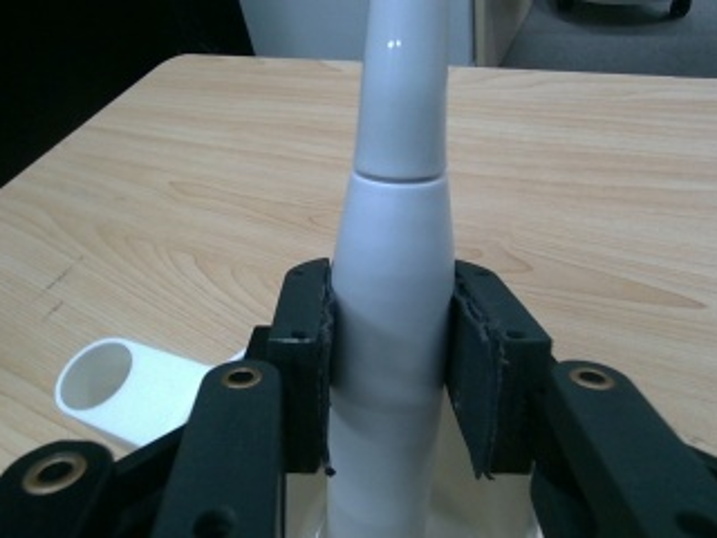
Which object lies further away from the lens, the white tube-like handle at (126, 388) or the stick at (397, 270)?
the white tube-like handle
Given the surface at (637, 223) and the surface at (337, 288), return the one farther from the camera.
the surface at (637, 223)
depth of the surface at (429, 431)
around 9.7 cm
